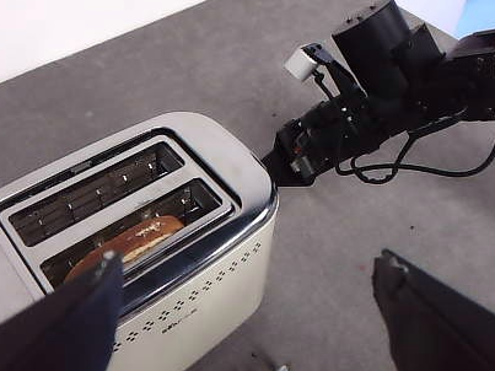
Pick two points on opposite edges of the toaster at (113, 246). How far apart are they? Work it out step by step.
Real span ~ 22.0 cm
Opposite edges: (56, 161), (191, 363)
Apparent span = sqrt((191 - 56)**2 + (363 - 161)**2) = 243 px
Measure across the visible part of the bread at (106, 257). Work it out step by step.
Real span ~ 9.5 cm
Opposite edges: (68, 279), (177, 219)
Apparent span = sqrt((177 - 68)**2 + (279 - 219)**2) = 124 px
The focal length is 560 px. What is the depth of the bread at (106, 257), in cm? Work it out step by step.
Depth = focal length * real span / apparent span = 560 * 9.5 / 124 = 42.9 cm
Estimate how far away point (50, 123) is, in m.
0.750
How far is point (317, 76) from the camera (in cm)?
55.8
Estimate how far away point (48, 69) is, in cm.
82.4
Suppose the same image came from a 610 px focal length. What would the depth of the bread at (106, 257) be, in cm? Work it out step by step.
Depth = focal length * real span / apparent span = 610 * 9.5 / 124 = 46.7 cm
